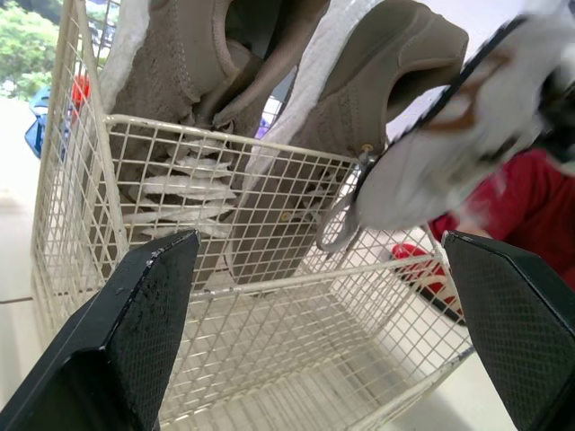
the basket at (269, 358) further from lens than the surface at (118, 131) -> Yes
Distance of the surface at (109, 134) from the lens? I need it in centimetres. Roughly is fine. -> Its depth is about 16 cm.
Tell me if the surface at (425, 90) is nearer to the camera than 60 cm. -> Yes
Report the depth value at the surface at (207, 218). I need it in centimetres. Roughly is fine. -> Estimated at 21 cm.
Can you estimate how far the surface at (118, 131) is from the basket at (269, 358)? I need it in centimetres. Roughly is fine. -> Estimated: 21 cm.
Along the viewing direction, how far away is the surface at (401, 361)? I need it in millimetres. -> The depth is 371 mm.
